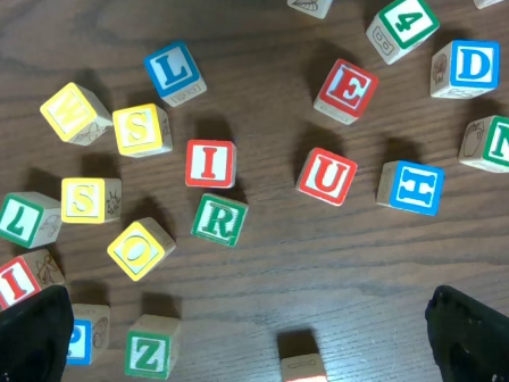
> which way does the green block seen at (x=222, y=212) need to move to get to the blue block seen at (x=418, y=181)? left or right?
Right.
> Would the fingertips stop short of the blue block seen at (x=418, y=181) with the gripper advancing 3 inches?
Yes.
